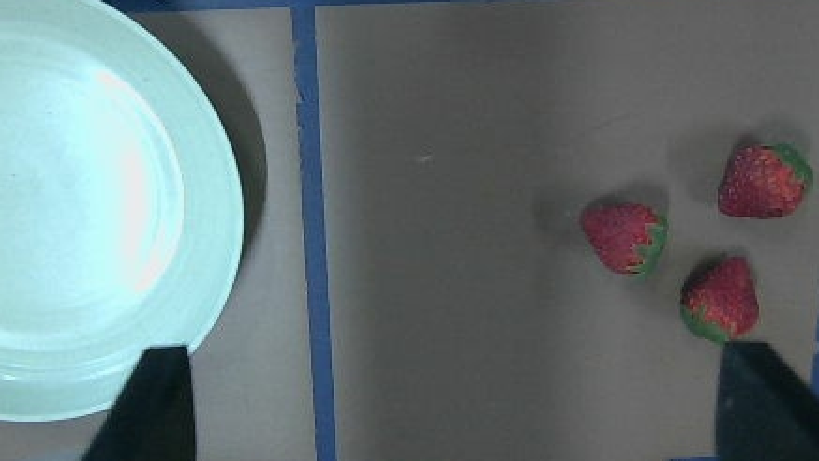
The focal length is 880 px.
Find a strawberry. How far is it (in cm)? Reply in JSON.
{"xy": [769, 178], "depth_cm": 36.3}
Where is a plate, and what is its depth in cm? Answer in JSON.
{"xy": [10, 192], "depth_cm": 38.3}
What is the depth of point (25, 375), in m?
0.400
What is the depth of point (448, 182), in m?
0.390
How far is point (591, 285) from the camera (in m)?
0.406
